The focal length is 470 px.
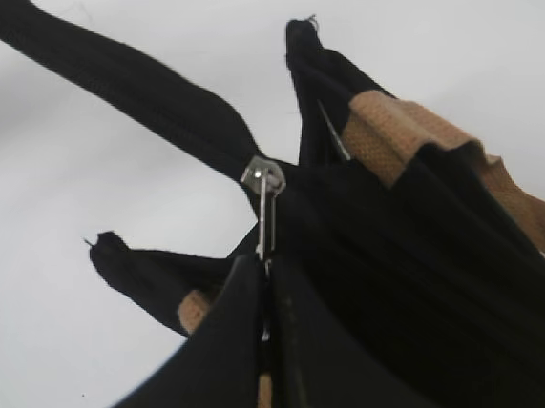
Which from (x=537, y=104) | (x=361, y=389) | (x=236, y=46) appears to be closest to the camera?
(x=361, y=389)

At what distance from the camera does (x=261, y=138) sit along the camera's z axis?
1.149ft

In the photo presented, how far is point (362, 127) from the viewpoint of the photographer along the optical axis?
15.1 centimetres

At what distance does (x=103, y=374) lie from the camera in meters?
0.324

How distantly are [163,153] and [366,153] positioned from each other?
23.6cm

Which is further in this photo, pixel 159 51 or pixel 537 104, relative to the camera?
pixel 159 51

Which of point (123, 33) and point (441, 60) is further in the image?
point (123, 33)

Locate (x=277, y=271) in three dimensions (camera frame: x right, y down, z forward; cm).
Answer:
(0.1, 1.5, 10.7)

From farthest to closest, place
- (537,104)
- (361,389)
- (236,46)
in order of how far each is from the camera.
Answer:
1. (236,46)
2. (537,104)
3. (361,389)

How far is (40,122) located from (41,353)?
0.181 metres

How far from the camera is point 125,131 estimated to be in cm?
37.0

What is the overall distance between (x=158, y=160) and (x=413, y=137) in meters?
0.252

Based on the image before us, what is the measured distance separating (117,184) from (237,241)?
0.346 feet

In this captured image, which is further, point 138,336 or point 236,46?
point 236,46

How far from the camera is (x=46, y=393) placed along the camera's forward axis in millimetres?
327

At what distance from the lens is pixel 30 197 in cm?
36.9

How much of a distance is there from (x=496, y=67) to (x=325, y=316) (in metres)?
0.313

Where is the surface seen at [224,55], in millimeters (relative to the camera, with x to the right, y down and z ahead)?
(-38, -119, 374)

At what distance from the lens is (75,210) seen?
360 mm

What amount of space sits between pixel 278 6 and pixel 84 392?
322mm

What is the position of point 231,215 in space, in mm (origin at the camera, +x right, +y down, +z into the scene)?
(-30, 9, 338)

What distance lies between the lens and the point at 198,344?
7.9 cm

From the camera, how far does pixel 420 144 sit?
143 millimetres
